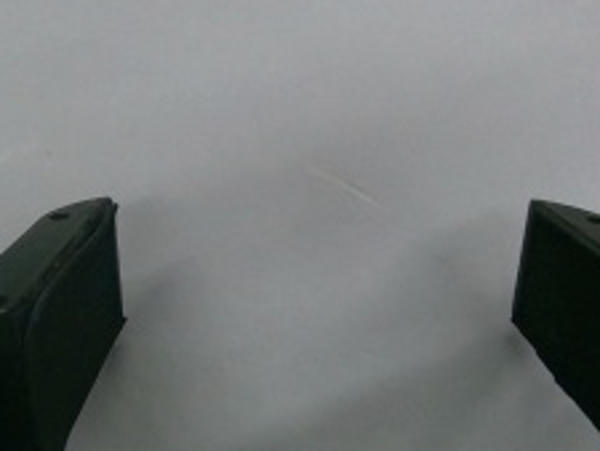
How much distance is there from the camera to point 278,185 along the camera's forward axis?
12.4 cm

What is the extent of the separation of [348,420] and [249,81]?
76 millimetres

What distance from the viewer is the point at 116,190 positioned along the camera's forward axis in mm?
122

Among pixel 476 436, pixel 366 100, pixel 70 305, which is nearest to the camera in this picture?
pixel 70 305

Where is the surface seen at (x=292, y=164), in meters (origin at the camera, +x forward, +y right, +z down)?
(0.126, -0.002, -0.013)

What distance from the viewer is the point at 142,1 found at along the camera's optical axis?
138mm

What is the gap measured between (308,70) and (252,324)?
6.0 cm

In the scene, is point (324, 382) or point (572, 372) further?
point (324, 382)

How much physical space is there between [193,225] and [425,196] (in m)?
0.050

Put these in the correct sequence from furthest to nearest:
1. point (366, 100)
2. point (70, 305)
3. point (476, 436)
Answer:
1. point (366, 100)
2. point (476, 436)
3. point (70, 305)

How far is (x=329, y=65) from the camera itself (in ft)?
0.443

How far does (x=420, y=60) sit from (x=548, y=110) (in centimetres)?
3.1

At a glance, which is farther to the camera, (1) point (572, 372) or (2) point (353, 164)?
(2) point (353, 164)

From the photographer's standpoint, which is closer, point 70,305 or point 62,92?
point 70,305

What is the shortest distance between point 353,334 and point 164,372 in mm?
37

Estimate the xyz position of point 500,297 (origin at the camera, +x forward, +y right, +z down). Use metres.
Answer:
(0.119, 0.040, 0.014)

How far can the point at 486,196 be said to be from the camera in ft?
0.414

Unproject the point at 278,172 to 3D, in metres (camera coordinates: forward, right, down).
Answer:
(0.125, -0.005, -0.012)

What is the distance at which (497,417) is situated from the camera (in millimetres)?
112

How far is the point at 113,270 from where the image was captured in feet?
0.302

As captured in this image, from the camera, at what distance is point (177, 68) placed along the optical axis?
0.435ft

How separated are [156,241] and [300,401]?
1.70 inches

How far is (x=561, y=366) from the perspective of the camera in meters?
0.088
